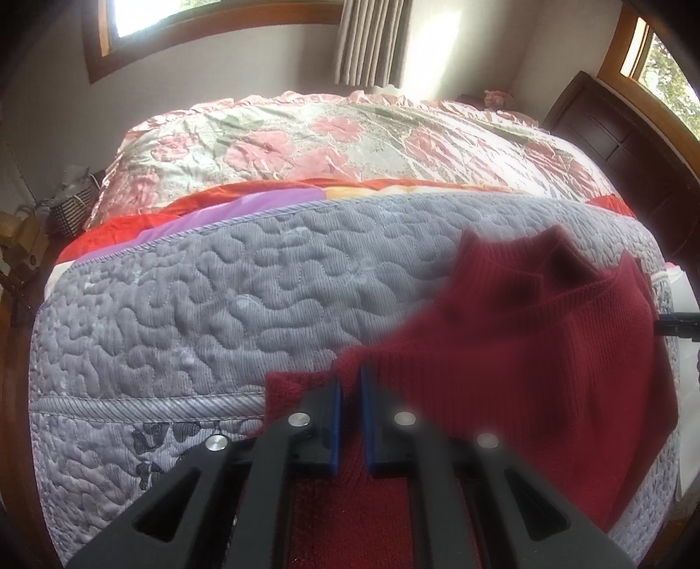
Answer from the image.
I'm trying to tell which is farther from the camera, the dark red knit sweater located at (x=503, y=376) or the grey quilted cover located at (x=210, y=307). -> The grey quilted cover
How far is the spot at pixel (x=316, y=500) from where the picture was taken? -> 11.0 cm
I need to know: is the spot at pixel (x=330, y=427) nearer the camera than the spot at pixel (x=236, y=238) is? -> Yes
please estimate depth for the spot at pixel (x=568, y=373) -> 12.5 cm
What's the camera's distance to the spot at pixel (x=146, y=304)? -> 15.1 cm
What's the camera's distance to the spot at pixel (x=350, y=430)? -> 11.8 cm
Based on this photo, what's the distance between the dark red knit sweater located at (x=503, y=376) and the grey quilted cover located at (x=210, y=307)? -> 19.2 cm
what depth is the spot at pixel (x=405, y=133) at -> 71.3 cm
